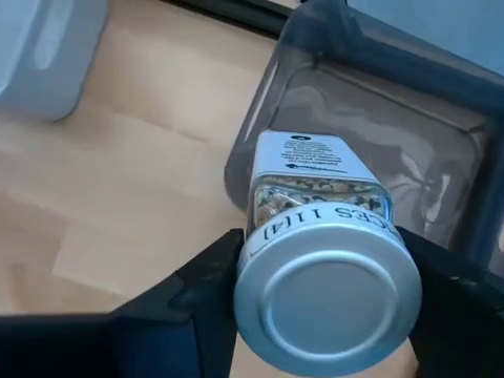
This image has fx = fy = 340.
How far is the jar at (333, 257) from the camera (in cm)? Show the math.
Actual size: about 4.0 cm
Opposite edges: (245, 245), (415, 269)
Apparent size = sqrt((415 - 245)^2 + (269 - 245)^2) = 172 px
Depth = focal length * actual size / apparent size = 340 * 4.0 / 172 = 7.9 cm
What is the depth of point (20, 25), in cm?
20.3
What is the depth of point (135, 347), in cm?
4.0
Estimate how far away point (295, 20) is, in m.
0.209
